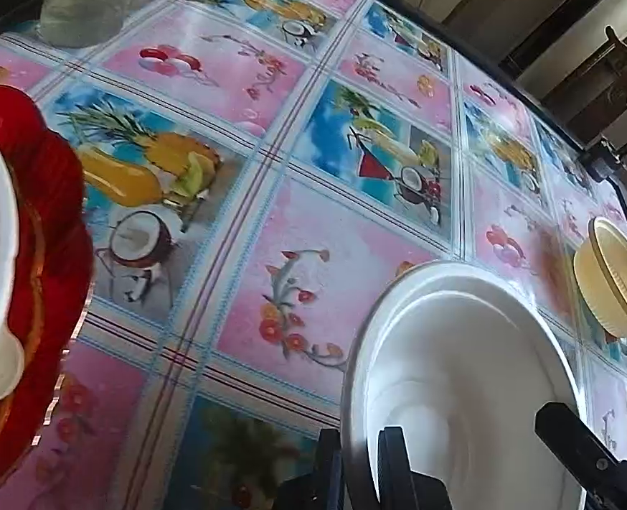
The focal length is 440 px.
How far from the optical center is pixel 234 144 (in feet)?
0.86

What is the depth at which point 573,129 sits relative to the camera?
1.50m

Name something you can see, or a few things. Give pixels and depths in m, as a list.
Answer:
- white plate (467,373): 0.174 m

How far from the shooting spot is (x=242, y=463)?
0.16 metres

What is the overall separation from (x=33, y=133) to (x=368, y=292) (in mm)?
189

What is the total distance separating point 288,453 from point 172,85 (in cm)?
23.4

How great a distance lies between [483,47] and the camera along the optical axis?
208.4cm

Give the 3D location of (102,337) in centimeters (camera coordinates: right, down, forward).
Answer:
(-8.7, 3.1, 16.6)

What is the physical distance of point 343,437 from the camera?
107mm

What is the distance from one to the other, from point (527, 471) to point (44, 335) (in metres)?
0.20

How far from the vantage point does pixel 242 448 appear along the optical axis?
0.547 ft

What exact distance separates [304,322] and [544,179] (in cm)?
41.2

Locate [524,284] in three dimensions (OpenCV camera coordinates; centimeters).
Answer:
(16.7, 2.0, 32.4)

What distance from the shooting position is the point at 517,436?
0.551ft

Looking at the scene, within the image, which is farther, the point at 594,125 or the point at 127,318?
the point at 594,125

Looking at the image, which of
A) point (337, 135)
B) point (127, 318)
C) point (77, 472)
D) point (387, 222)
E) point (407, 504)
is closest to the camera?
point (407, 504)

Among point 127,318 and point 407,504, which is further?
point 127,318

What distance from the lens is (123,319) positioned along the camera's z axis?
174 millimetres
